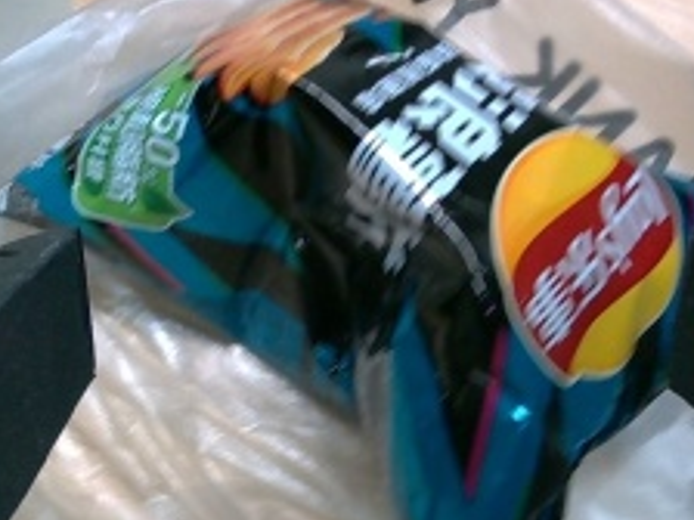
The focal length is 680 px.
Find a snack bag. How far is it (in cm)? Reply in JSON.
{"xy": [342, 187], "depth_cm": 16.4}
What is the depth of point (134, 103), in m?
0.19
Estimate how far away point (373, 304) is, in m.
0.17
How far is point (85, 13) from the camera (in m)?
0.21
